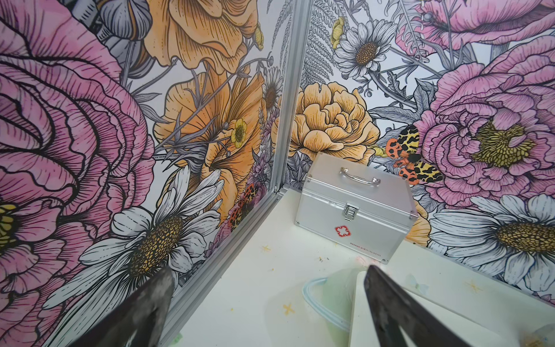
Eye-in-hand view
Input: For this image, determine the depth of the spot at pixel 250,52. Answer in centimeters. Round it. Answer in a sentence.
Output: From the lens, the spot at pixel 250,52 is about 38 centimeters away.
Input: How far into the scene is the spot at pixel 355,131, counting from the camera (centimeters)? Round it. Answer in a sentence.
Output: Measured from the camera, the spot at pixel 355,131 is 56 centimeters away.
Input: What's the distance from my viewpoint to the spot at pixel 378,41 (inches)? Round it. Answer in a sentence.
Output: The z-distance from the camera to the spot at pixel 378,41 is 18 inches.
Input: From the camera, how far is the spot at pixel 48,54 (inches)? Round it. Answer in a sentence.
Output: The depth of the spot at pixel 48,54 is 6 inches.
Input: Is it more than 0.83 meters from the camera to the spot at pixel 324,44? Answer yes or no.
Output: no
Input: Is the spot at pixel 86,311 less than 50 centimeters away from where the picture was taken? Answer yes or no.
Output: yes
